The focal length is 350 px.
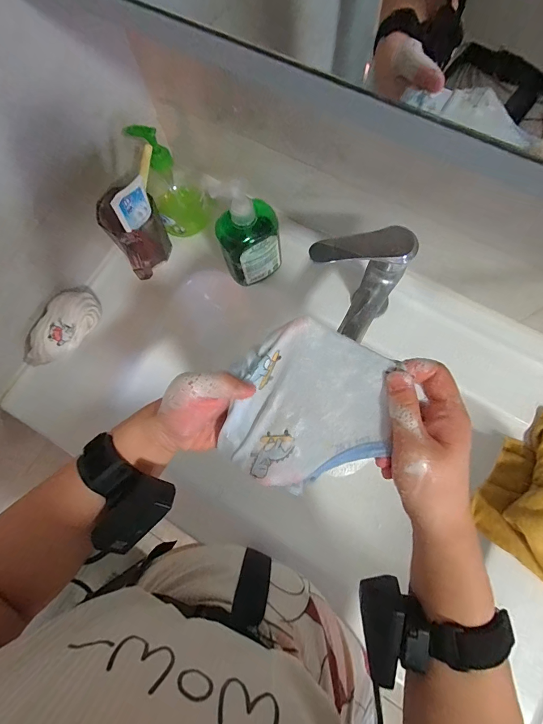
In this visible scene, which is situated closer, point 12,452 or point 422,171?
point 422,171

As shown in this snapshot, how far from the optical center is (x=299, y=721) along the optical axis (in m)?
0.222

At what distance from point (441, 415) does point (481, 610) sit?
0.136 metres

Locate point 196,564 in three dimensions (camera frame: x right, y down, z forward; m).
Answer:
(-0.081, 0.217, 0.380)

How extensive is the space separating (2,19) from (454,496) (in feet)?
1.805

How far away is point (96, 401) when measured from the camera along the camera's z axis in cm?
58.7

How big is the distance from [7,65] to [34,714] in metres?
0.505

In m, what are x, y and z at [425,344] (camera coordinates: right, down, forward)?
(0.239, -0.027, 0.548)

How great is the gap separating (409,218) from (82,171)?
0.427 metres

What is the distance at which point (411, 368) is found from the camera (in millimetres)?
268

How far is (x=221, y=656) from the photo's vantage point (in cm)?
24.6

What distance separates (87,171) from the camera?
1.550 feet

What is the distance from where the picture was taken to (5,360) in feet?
1.625

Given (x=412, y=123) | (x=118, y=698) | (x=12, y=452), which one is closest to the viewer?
(x=118, y=698)

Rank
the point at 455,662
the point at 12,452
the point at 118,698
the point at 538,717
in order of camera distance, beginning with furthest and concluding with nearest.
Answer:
1. the point at 12,452
2. the point at 538,717
3. the point at 455,662
4. the point at 118,698

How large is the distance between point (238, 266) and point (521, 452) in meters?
0.462

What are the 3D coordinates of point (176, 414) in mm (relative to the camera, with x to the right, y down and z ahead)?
(-75, 41, 278)

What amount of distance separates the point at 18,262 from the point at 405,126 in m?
0.481

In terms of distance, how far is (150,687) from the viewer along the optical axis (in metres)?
0.202

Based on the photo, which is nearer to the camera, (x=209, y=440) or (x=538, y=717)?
(x=209, y=440)

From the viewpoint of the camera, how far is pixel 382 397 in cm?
27.1

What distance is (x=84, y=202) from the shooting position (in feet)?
1.607

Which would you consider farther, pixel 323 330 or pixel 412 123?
pixel 412 123
